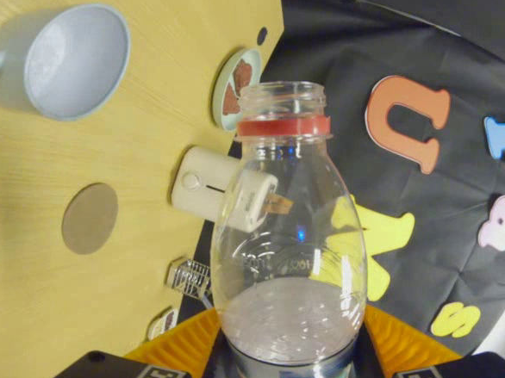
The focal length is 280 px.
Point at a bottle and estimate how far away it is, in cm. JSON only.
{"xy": [286, 238], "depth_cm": 9.2}
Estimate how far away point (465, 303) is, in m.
0.937
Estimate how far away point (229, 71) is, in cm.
52.5
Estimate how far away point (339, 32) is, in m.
0.835
